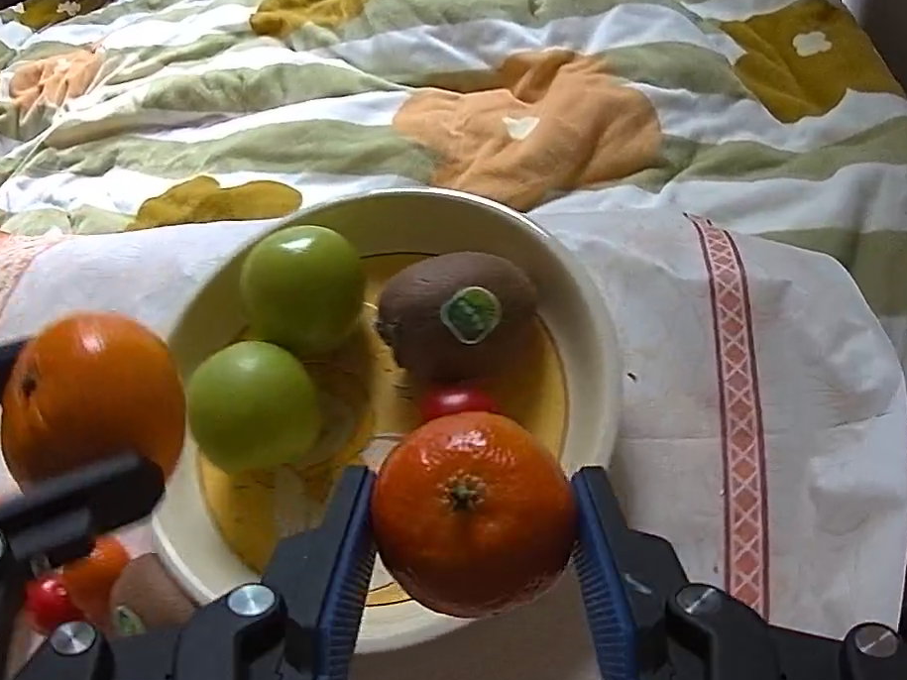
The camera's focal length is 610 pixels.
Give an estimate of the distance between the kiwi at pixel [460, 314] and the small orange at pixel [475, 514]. Just about 12.6 cm.
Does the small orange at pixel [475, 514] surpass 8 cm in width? no
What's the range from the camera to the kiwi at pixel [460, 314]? The depth is 21.9 cm.
